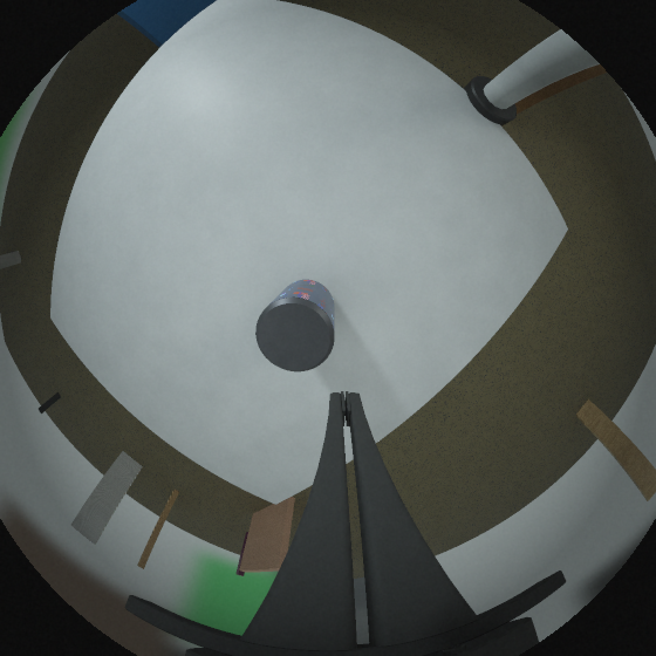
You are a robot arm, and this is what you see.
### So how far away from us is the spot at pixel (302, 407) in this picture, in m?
I'd estimate 0.374 m.

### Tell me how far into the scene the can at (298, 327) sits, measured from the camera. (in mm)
Its depth is about 206 mm.

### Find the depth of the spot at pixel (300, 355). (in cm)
21.6 cm from the camera.

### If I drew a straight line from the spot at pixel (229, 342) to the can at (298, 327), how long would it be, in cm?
Close to 18.0 cm.

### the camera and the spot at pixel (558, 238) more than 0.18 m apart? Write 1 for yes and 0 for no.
1

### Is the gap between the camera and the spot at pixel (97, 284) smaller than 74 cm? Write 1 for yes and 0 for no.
1

